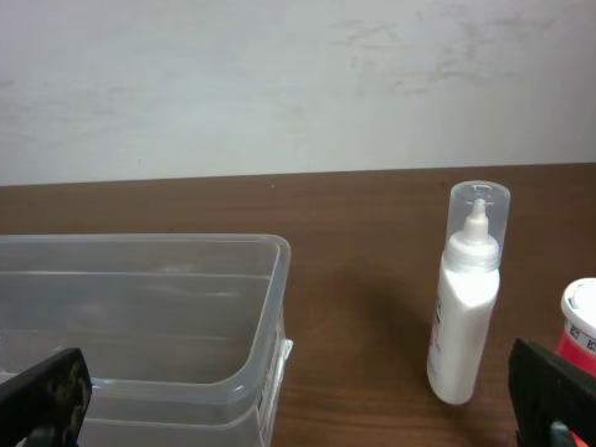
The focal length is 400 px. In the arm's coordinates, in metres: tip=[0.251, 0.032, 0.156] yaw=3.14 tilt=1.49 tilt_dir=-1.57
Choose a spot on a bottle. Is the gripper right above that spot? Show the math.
Bottle: at (468, 283)
Spot straight below the gripper: below the image
Offset right in the image ≈ 0.096 m
Offset up in the image ≈ 0.111 m
Image right, in the arm's axes = (cos(yaw), sin(yaw)) = (cos(3.14), sin(3.14)) = (-1.000, 0.002)
Image up, in the arm's axes = (-sin(yaw), cos(yaw)) = (-0.002, -1.000)
Move = offset right × image right + offset up × image up = 0.096 × (-1.000, 0.002) + 0.111 × (-0.002, -1.000) = (-0.096, -0.111) m
New position = tip + move = (0.251, 0.032) + (-0.096, -0.111) = (0.155, -0.079) m
Length of the move = √((-0.096)² + (-0.111)²) = 0.147 m
Lined up (within 0.02 m)? 0.147 ≥ 0.02, so no
